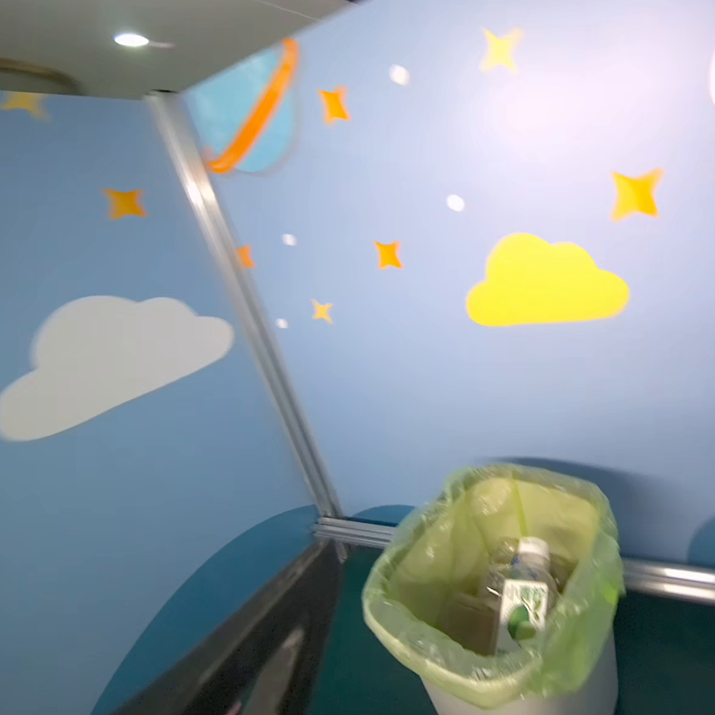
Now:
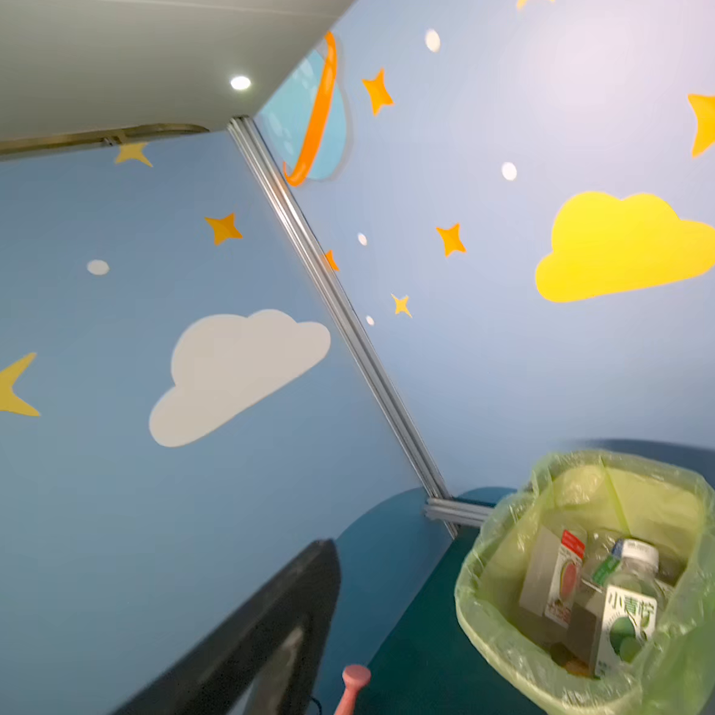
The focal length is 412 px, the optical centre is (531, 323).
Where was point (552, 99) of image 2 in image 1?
[502, 150]
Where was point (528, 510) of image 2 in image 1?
[439, 519]
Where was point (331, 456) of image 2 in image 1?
[216, 466]
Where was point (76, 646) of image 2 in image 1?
out of view
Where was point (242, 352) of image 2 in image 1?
[125, 340]
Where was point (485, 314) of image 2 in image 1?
[412, 329]
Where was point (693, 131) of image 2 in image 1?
[613, 200]
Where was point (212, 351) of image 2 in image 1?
[87, 335]
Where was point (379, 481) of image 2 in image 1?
[268, 496]
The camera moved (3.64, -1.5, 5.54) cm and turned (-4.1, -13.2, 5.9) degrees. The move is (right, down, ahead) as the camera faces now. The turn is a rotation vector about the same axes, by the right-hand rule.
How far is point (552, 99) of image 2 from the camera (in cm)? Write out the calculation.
In image 1: (502, 150)
Lens distortion: small, but non-square pixels can throw off triangulation
Estimated depth: about 45.9 cm
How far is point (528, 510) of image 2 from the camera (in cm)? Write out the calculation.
In image 1: (439, 519)
Lens distortion: small, but non-square pixels can throw off triangulation
Estimated depth: about 53.5 cm
